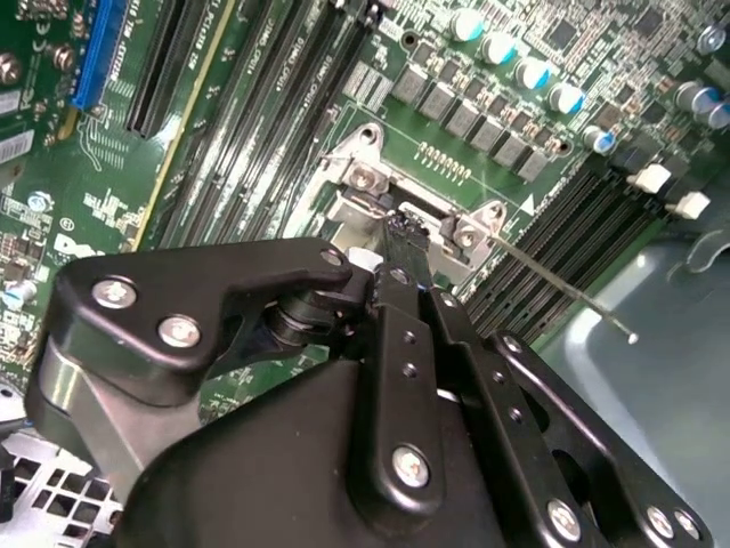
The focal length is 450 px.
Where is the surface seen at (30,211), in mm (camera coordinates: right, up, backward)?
(-126, 23, -169)

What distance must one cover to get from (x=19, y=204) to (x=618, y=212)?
0.225m

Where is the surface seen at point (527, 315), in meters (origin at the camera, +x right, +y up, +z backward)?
(0.071, -0.019, -0.195)

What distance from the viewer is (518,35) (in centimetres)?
14.0

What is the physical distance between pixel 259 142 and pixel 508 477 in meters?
0.128

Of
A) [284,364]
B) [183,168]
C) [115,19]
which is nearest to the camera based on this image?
[115,19]

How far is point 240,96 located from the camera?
14.7cm

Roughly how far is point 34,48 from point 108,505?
24.9 cm

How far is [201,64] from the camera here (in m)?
0.142

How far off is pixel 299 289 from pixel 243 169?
74mm

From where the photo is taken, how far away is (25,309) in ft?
0.630

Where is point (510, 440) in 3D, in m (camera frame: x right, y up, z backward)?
(0.025, -0.029, -0.077)

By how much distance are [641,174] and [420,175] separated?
74mm

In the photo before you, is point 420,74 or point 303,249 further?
point 420,74

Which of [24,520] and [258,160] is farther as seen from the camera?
[24,520]

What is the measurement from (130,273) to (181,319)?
12 mm

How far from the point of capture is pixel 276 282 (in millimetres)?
96

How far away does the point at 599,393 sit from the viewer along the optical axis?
6.88 inches

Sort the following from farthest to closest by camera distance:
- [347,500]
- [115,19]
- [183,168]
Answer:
[183,168]
[115,19]
[347,500]

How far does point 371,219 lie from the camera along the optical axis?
0.528 ft

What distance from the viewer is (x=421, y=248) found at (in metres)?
0.152

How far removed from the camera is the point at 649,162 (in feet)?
0.498

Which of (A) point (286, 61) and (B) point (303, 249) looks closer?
(B) point (303, 249)
